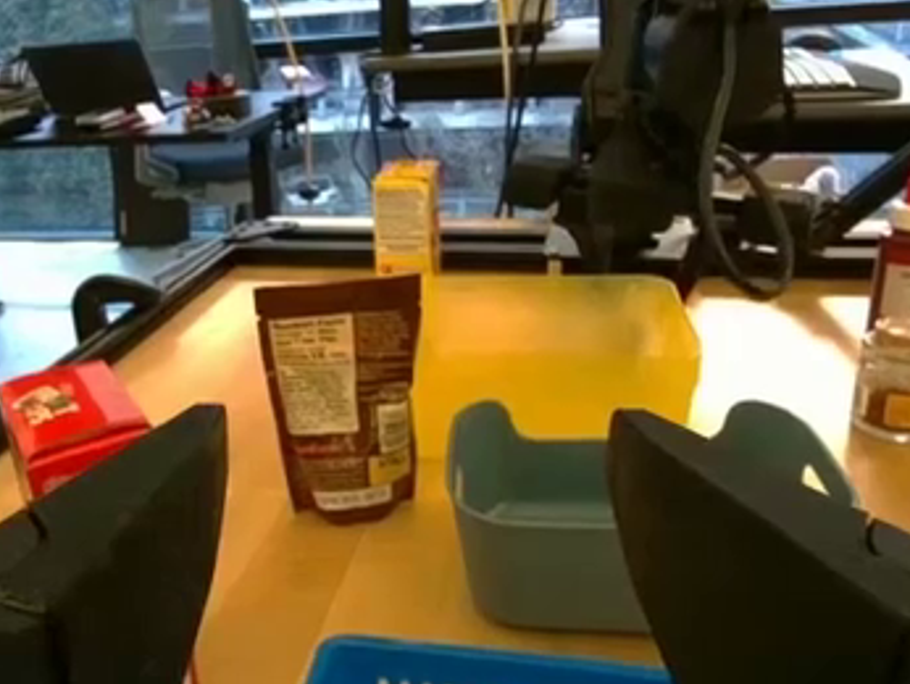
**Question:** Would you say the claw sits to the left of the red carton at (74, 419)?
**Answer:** no

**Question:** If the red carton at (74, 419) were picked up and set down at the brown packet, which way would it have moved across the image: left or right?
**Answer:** right

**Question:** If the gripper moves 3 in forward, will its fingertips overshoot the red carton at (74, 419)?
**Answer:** no

